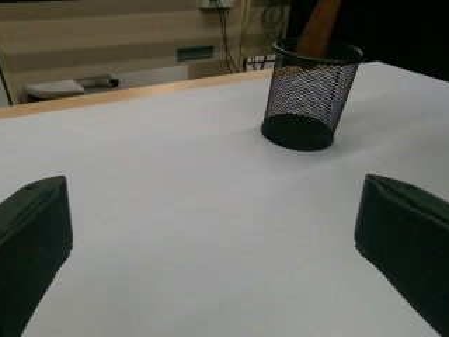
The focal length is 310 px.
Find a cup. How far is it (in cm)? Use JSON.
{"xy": [312, 80], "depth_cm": 28.9}
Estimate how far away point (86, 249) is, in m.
0.215
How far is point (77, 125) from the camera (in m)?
0.371
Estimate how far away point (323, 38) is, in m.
0.303
